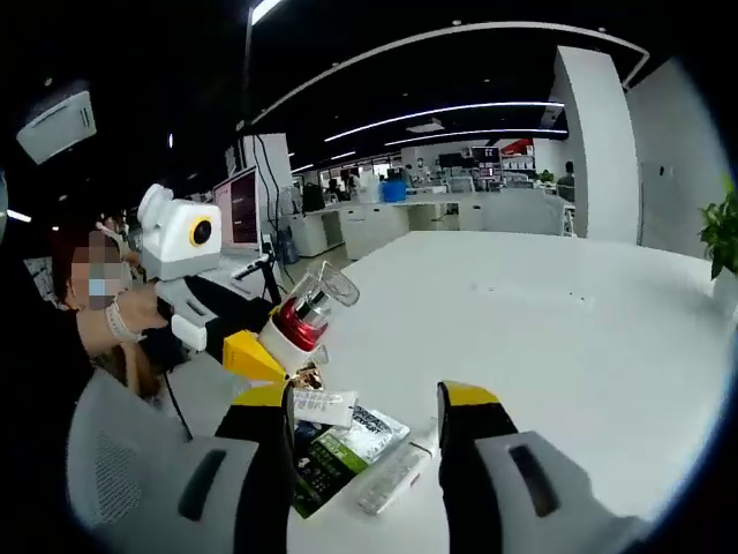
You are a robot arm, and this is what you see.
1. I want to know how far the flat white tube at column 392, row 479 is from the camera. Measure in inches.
6.3
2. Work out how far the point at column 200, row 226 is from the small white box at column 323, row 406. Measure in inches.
9.7
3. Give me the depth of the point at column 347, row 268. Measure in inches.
31.7
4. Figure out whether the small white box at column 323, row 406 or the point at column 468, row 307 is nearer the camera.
small white box at column 323, row 406
